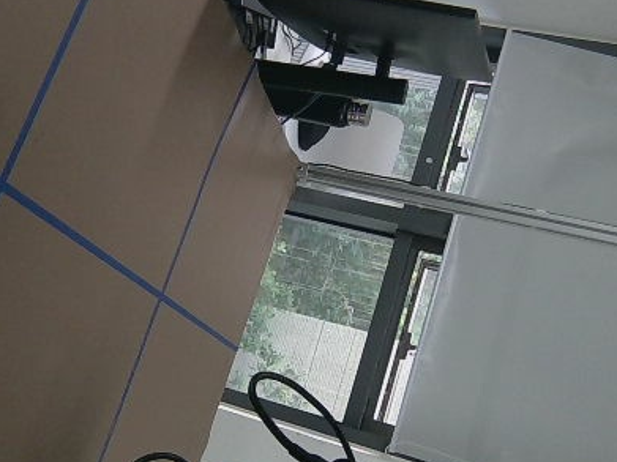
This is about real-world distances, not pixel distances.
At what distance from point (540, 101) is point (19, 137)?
2486 mm

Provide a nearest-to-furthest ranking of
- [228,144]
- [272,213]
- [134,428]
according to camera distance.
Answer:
1. [134,428]
2. [228,144]
3. [272,213]

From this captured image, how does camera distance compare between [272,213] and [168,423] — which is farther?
[272,213]

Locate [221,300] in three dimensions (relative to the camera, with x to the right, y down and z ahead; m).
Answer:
(-0.148, 0.119, 1.243)

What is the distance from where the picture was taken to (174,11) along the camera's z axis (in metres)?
0.89

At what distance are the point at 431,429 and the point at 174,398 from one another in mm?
1568

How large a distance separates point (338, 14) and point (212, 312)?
516 mm

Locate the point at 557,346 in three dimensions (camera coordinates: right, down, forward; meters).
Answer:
(0.860, 0.398, 2.528)

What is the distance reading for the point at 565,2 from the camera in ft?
8.73

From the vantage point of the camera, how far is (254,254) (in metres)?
1.34

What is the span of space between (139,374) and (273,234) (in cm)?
47.7

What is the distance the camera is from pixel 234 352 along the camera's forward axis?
1361mm

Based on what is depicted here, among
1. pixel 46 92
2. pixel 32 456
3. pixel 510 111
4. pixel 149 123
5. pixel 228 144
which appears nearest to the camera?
pixel 46 92

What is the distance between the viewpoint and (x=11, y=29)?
2.099 ft

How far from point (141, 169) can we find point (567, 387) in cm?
201.6

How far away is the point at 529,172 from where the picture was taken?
2.77 metres

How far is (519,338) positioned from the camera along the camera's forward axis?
2556 mm

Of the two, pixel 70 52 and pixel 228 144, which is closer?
pixel 70 52

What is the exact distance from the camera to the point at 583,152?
2.76 meters

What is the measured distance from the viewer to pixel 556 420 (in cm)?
246.3

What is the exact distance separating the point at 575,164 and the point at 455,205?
1.51 meters

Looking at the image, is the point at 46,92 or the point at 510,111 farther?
the point at 510,111

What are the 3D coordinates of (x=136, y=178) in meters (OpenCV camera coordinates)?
(-0.210, -0.063, 0.893)
